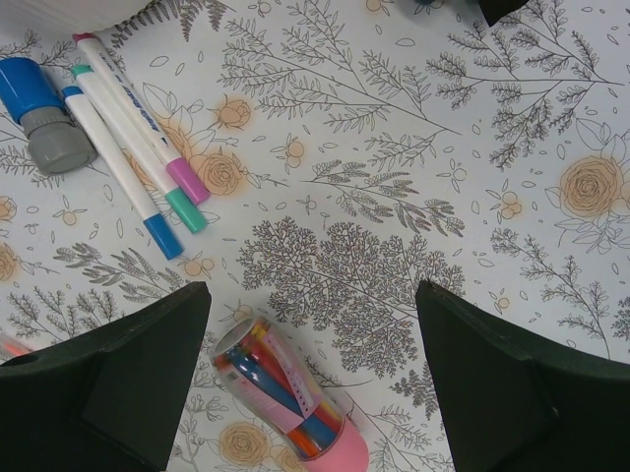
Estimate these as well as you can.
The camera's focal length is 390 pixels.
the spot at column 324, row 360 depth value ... 27.6 centimetres
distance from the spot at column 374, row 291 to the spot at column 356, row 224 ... 4.8 centimetres
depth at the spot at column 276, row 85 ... 23.9 centimetres
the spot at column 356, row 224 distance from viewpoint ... 25.6 centimetres
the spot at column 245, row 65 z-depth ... 23.7 centimetres
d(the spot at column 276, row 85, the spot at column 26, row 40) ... 15.7 centimetres
